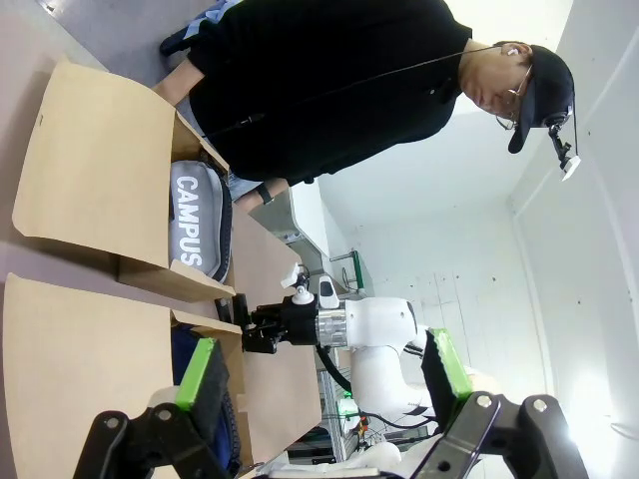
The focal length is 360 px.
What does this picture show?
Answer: A sideways view of a person in a black shirt and cap standing at a table with two open cardboard boxes holding fabric items, with a white robot arm alongside.
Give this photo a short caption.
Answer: Robot arm and person at open cardboard boxes
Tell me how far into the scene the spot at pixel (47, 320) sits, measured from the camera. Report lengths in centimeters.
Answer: approx. 24 cm
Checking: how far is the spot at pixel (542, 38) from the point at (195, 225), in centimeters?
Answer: approx. 289 cm
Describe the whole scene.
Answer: The view is turned on its side and shows a white-walled room where a person in a black top, cap and glasses stands at a table. Two open cardboard boxes sit on the table, one holding a grey item printed with the word CAMPUS and the other a dark blue item. A white robot arm with a black gripper reaches toward the boxes, and black gripper fingers with green parts show at the edge of the view.
